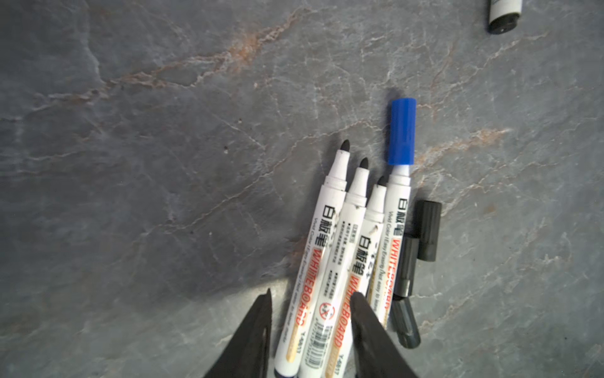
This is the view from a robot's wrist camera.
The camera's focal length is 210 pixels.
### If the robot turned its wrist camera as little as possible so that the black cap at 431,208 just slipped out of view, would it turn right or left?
Left.

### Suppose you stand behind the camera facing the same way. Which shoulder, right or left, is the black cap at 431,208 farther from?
Left.

